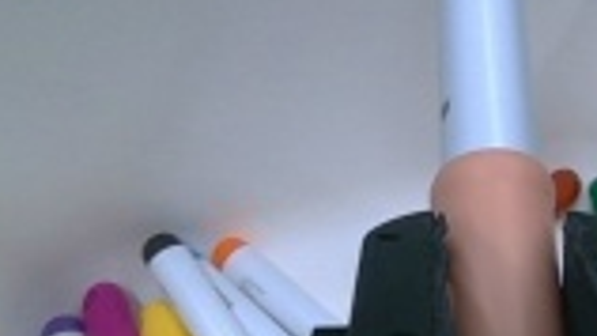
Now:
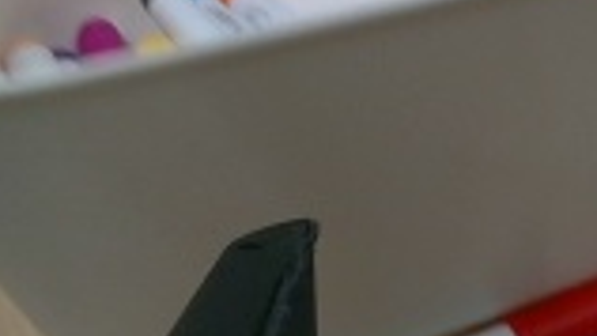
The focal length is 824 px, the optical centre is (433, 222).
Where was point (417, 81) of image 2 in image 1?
out of view
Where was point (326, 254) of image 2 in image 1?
out of view
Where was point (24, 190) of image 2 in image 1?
out of view
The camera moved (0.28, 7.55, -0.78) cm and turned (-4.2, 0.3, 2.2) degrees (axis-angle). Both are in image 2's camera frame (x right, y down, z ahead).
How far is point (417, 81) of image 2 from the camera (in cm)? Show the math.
Match in image 1: out of view, so can't triangulate
Depth ≈ 13.2 cm
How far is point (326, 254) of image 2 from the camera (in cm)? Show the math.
Match in image 1: out of view, so can't triangulate
Depth ≈ 17.1 cm
